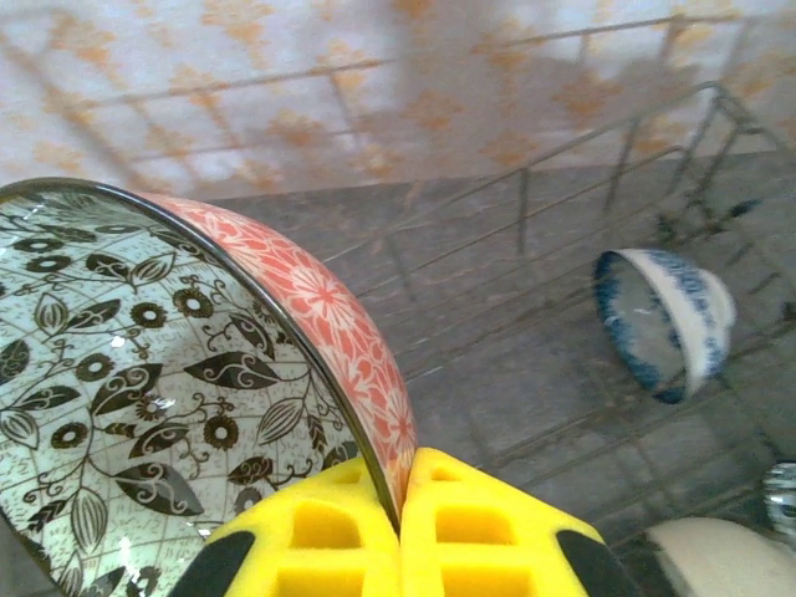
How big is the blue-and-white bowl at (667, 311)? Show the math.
Actual size ~ 9.4 cm
Edges: (632, 249), (706, 379)
Size in pixels = sqrt((706 - 632)**2 + (379 - 249)**2) = 150 px
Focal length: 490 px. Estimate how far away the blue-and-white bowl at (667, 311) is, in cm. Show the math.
Distance from the camera = focal length * actual size / size in pixels = 490 * 9.4 / 150 = 30.7 cm
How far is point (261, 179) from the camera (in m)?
0.571
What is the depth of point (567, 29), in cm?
38.8
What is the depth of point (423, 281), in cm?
50.5
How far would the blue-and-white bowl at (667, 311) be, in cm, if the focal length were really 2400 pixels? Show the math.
Distance from the camera = focal length * actual size / size in pixels = 2400 * 9.4 / 150 = 150.4 cm
